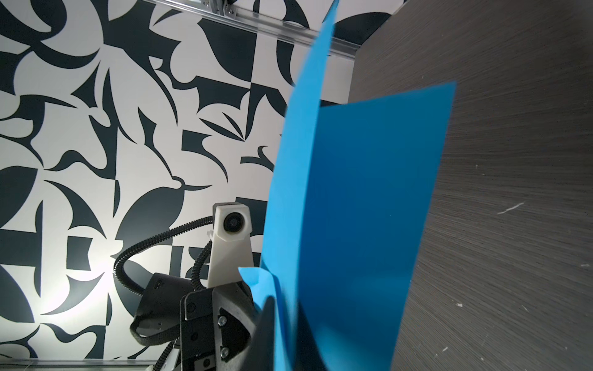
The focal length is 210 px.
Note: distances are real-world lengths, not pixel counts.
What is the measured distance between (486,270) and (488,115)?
0.531 feet

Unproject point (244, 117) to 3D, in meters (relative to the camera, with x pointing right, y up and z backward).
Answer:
(-0.125, 0.198, -0.631)

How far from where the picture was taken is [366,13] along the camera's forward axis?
49.9cm

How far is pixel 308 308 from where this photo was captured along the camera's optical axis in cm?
10.4

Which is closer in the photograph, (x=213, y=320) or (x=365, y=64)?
(x=213, y=320)

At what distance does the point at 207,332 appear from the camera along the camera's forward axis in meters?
0.175

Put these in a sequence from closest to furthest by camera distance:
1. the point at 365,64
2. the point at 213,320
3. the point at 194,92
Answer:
the point at 213,320
the point at 365,64
the point at 194,92

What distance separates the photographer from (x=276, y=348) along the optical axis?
74 mm

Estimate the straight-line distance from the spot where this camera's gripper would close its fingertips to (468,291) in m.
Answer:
0.260

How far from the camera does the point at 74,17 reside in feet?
1.712

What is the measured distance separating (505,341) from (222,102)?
685mm

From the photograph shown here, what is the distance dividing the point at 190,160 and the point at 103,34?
362 millimetres

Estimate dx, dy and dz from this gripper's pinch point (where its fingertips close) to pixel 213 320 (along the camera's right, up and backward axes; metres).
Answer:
(-0.056, -0.050, -0.073)

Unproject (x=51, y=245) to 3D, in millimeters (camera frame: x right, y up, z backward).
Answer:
(-649, -150, -574)

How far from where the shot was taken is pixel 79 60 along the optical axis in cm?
53.5

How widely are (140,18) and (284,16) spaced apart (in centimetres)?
38.1

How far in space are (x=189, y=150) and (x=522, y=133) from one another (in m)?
0.661

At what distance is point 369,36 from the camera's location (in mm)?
565

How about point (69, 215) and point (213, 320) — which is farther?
point (69, 215)

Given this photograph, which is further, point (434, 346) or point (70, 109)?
point (70, 109)

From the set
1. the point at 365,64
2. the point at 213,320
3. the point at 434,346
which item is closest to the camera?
the point at 213,320

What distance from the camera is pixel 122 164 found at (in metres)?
0.584

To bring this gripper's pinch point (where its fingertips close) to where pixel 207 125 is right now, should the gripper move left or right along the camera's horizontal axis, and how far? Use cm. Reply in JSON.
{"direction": "left", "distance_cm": 23.0}

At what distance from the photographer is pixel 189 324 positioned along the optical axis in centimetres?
17.3

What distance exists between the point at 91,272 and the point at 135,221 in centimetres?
18.6

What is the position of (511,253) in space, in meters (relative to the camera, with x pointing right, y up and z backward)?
(0.222, -0.060, -0.203)

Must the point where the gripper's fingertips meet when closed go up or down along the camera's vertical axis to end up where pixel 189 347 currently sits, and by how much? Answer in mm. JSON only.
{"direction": "down", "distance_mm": 73}
